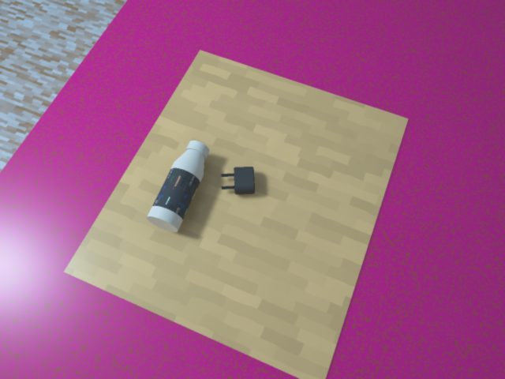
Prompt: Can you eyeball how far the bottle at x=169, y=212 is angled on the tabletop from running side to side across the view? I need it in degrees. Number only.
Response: 70

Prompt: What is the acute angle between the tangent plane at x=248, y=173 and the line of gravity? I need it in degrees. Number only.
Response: 90

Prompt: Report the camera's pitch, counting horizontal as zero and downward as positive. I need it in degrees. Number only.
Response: 65

